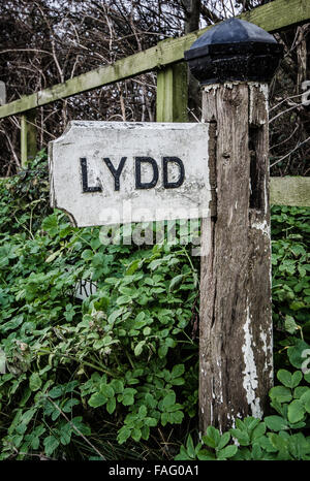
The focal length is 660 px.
**Question:** Say the depth of the black post cap at (234, 54). In cm, please.
**Answer:** 121

**Question:** Tell me: the white direction sign at (129, 172) or the twig at (76, 428), which is nearer the camera?
**Answer:** white direction sign

**Question:** I need the width of the weathered wooden post at (235, 223). In cm, please.
**Answer:** 13

